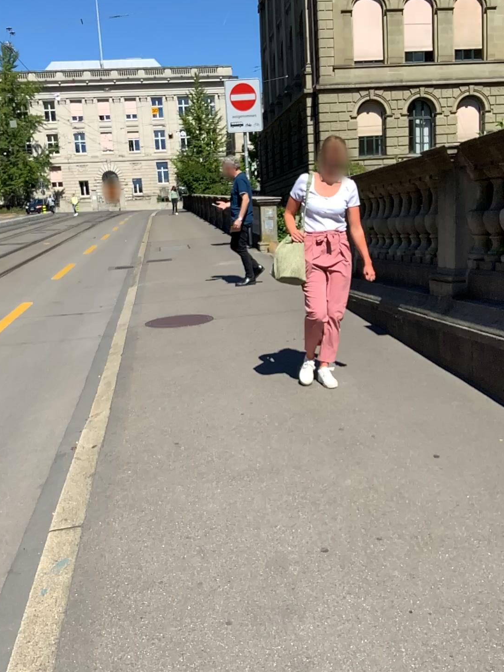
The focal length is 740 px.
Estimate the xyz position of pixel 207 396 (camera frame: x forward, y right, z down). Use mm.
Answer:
(4918, -292, 403)

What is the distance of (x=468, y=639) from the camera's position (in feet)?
7.18

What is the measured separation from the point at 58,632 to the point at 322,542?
1.02 m

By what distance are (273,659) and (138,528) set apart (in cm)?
110

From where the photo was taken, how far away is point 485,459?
3.53 m

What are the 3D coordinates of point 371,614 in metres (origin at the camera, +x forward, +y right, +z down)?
(2.35, 0.38, 0.89)

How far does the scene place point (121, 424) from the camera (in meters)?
4.48

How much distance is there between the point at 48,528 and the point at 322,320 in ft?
7.88

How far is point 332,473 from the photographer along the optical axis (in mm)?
3535

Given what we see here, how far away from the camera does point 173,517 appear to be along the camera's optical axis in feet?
10.4

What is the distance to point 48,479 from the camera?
145 inches

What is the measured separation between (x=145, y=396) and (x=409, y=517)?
95.4 inches

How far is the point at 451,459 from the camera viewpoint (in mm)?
3570

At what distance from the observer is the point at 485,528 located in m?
2.86

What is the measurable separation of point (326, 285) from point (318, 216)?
1.49 feet

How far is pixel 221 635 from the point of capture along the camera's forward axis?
231 centimetres

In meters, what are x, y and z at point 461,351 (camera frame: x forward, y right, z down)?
(4.86, 1.37, 0.10)
